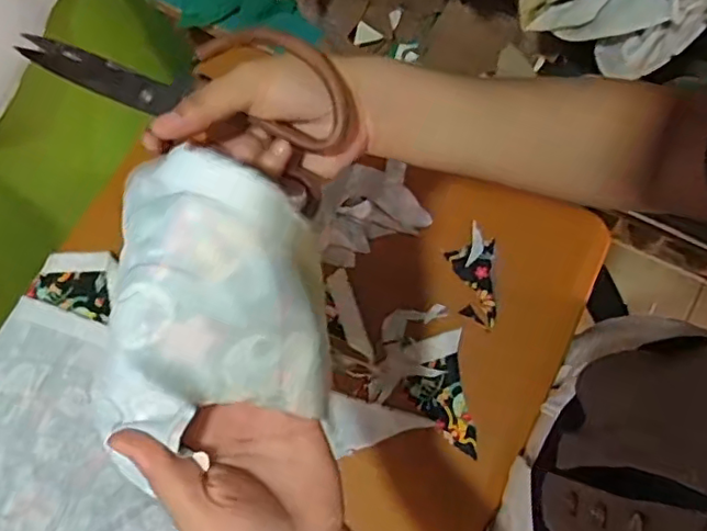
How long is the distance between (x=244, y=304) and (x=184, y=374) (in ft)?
0.128

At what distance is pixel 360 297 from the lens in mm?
610

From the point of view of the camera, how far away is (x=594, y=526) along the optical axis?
12.36 inches

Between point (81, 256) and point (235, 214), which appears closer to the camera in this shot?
point (235, 214)

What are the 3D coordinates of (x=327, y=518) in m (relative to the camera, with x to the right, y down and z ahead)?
(-0.012, 0.122, 0.306)

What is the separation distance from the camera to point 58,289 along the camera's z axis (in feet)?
2.060

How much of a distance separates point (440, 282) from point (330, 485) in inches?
12.98

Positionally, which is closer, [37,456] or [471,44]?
[37,456]

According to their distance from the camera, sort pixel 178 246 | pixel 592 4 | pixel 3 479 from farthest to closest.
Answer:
pixel 3 479 → pixel 592 4 → pixel 178 246

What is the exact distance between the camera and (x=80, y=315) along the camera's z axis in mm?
618

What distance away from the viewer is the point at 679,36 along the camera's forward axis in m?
0.519

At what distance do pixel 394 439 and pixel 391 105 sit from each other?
0.338m

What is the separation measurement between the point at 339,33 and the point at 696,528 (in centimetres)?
67.4

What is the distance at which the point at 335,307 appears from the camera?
0.608 meters

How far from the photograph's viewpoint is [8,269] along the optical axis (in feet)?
3.160

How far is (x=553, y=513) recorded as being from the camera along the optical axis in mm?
376

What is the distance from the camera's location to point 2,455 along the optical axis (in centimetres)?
59.0

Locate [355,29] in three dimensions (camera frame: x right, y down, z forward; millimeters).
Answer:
(2, -287, 768)

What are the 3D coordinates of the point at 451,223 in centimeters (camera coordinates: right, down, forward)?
(9.6, -4.2, 62.2)

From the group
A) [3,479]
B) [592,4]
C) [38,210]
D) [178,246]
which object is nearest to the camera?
[178,246]

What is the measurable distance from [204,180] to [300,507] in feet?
0.522

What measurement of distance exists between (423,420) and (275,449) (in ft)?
0.967

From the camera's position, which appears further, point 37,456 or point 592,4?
point 37,456
